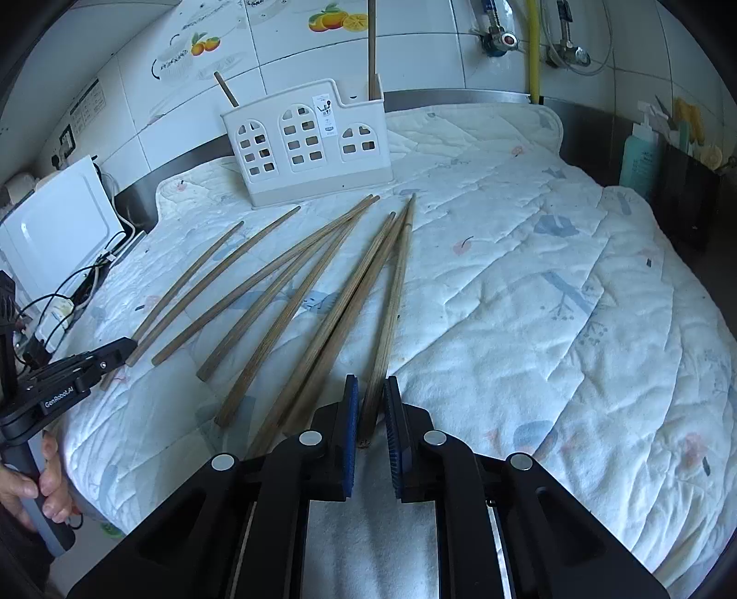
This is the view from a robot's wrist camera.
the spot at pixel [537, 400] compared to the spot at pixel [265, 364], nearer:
spot at pixel [537, 400]
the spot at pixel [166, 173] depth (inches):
17
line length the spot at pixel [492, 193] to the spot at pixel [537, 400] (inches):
9
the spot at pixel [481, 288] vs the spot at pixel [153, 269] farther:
spot at pixel [153, 269]
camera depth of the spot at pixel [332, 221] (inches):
10
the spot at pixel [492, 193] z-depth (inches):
10
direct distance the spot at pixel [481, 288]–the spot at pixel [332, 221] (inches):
6
